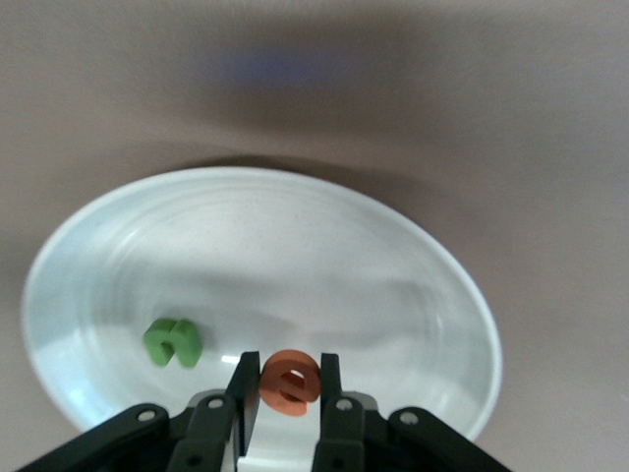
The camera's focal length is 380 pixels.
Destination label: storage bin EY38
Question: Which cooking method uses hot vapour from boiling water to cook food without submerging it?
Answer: Steaming

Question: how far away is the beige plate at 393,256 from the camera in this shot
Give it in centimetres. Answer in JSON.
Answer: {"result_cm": 14.6}

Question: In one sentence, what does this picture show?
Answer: A black gripper reaches over a white oval dish on a beige surface, with a small green piece lying in the dish and an orange-red rounded piece at the gripper's tips.

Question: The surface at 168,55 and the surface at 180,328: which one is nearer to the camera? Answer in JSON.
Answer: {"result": "surface at 168,55"}

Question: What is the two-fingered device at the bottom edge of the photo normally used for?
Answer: Gripping and moving objects

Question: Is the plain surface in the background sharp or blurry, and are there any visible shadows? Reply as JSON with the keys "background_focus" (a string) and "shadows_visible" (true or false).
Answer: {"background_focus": "blurry", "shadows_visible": true}

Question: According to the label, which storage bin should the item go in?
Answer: The item should go in storage bin EY38.

